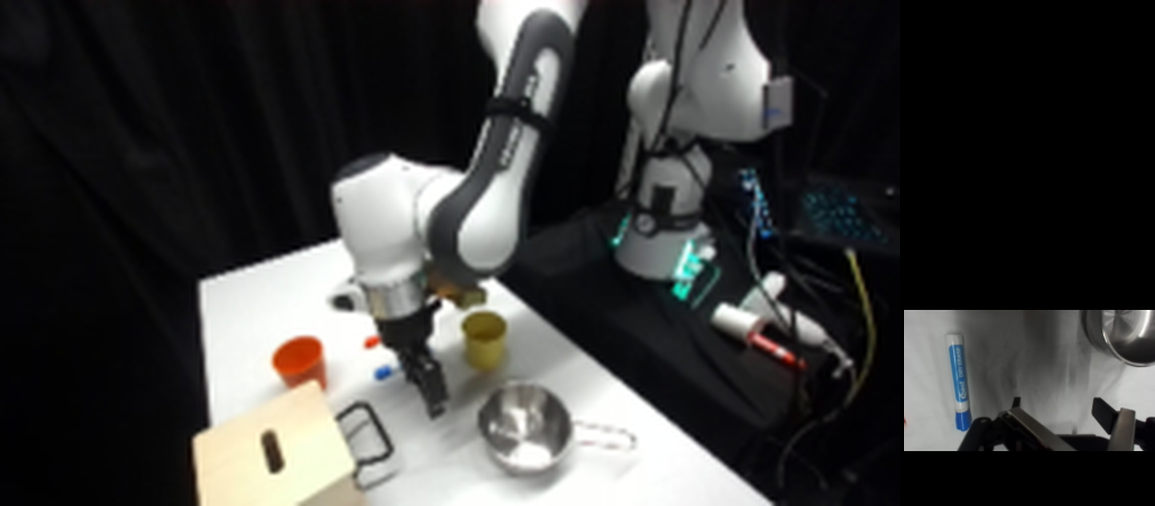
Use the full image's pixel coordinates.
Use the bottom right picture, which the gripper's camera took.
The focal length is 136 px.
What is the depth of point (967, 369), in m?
0.178
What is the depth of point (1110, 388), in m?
0.233
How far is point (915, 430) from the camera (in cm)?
18.5
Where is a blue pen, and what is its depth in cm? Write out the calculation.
Pixel: (959, 380)
Endpoints: (954, 334), (964, 430)
Size in pixels = √((964 − 954)² + (430 − 334)²) = 97 px
Physical size ≈ 12.2 cm
Distance from the camera = focal length × physical size / size in pixels = 136 × 12.2 / 97 = 17.1 cm
